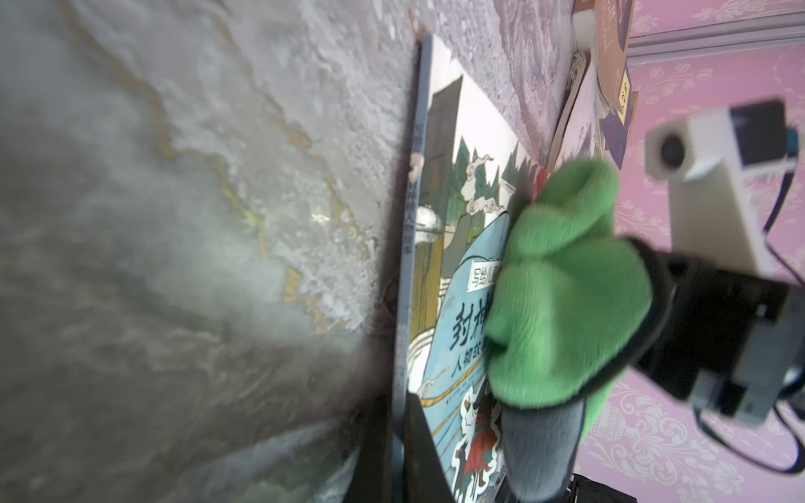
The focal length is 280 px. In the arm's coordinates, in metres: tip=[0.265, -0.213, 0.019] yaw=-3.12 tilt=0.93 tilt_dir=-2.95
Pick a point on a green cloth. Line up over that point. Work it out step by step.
Green cloth: at (567, 304)
Going straight down, the gripper lands at: (383, 395)
Error right in the image ≈ 0.091 m
Error up in the image ≈ 0.006 m
Image right, in the arm's axes = (cos(yaw), sin(yaw)) = (cos(-3.12), sin(-3.12)) = (-1.000, -0.022)
Image up, in the arm's axes = (-sin(yaw), cos(yaw)) = (0.022, -1.000)
Move = error right × image right + error up × image up = 0.091 × (-1.000, -0.022) + 0.006 × (0.022, -1.000) = (-0.091, -0.008) m
Target = tip + move = (0.265, -0.213) + (-0.091, -0.008) = (0.174, -0.221) m
Distance to move = √((-0.091)² + (-0.008)²) = 0.091 m
Lined up before moving (within 0.02 m)? 0.091 ≥ 0.02, so no
